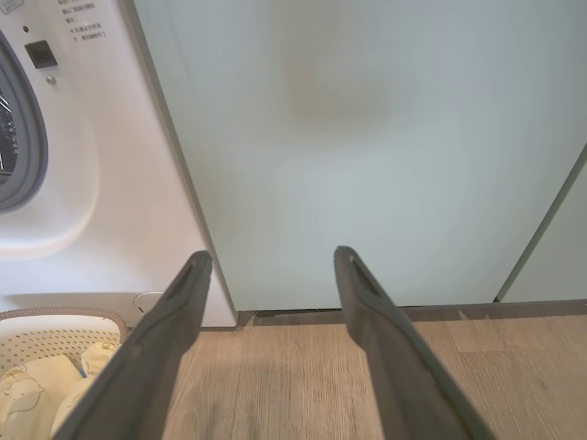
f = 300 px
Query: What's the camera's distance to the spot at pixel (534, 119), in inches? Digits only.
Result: 11.5
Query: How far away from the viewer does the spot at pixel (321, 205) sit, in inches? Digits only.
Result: 13.9
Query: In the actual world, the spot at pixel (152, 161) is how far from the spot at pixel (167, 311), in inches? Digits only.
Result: 10.7
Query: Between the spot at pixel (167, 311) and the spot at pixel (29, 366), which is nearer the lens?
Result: spot at pixel (167, 311)
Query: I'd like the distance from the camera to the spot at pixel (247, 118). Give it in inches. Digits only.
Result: 11.1
